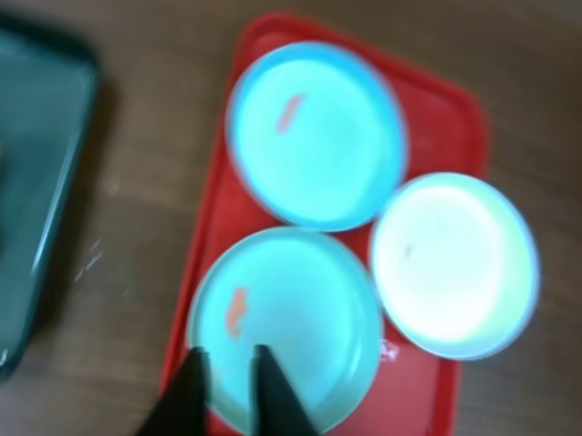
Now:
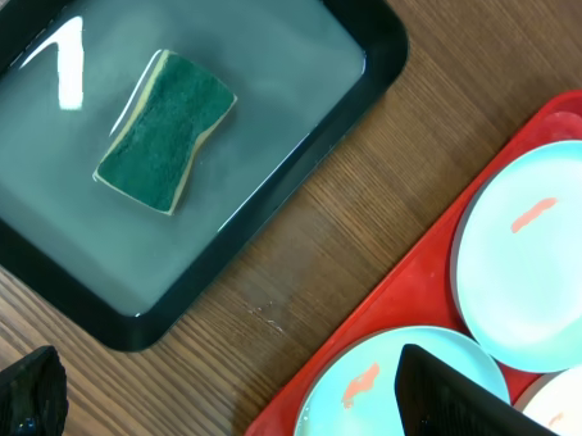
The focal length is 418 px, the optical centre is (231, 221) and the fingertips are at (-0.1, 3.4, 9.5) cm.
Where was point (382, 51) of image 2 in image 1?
[89, 65]
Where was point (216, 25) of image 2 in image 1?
out of view
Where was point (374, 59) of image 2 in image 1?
[90, 72]
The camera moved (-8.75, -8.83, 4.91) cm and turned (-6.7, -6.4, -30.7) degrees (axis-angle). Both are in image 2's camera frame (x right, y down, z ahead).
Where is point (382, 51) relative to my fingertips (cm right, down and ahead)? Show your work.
Same point in image 1: (89, 65)
Lens distortion: small
Corrected for the turn = (89, 65) rotated by (6.7, 6.4, 30.7) degrees = (246, -29)
Parallax in x = 246 − 382 = -136 px
Pixels from centre = 246 − 231 = 15 px
Depth = (focal length × move right − pixels from centre × move ahead) / parallax = (418 × (-8.75) − 15 × 4.91) / (-136) = (-3657.5 − 73.65) / (-136) = -3731.15 / (-136) = 27.4 cm
Right of the camera ≈ 10.0 cm
Down from the camera ≈ -11.3 cm
Offset = (right, down, depth) − fingertips = (10.0, -11.3, 27.4) − (-0.1, 3.4, 9.5) = (10.1, -14.7, 17.9) cm
Between the fingers? no
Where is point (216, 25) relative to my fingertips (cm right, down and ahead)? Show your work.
Same point in image 1: out of view, so can't triangulate
Estimated depth ≈ 27.4 cm
Right of the camera ≈ -1.0 cm
Down from the camera ≈ -13.0 cm
Offset = (right, down, depth) − fingertips = (-1.0, -13.0, 27.4) − (-0.1, 3.4, 9.5) = (-0.9, -16.4, 17.9) cm
Between the fingers? no
